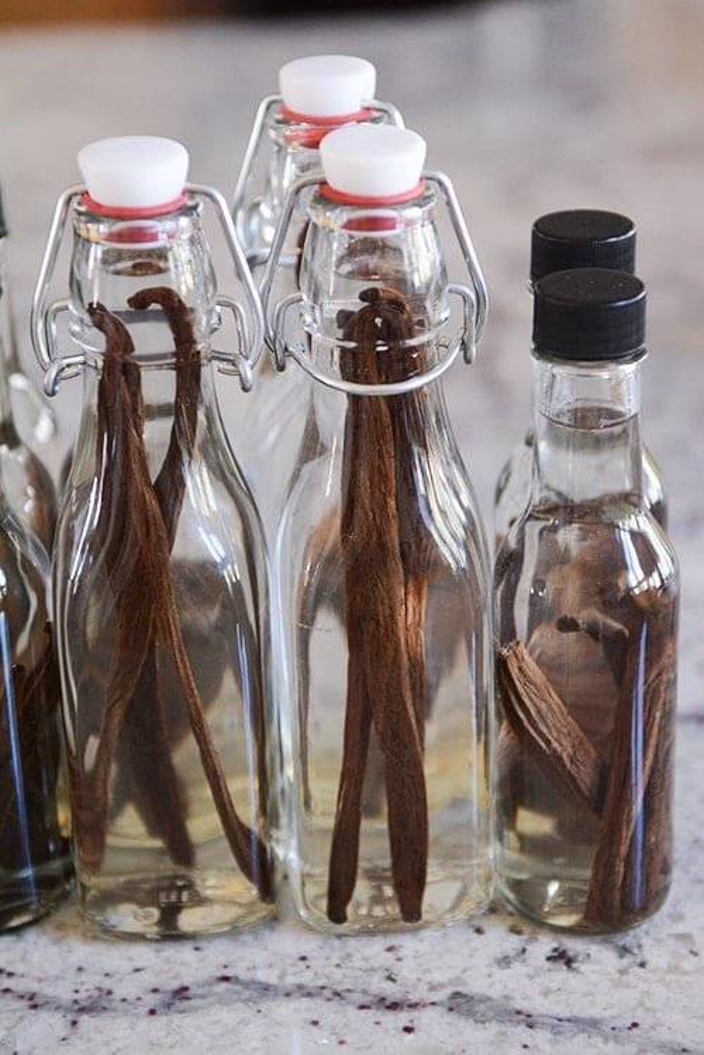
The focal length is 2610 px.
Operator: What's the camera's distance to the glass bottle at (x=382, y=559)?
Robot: 640 mm
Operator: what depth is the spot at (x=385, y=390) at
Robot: 621 mm
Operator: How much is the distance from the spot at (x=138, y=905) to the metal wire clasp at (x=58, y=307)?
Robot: 158 mm
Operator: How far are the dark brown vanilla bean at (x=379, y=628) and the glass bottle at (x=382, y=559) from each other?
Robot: 18 mm
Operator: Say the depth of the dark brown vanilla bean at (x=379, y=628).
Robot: 644 mm
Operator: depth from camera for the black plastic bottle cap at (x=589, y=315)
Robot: 615 mm
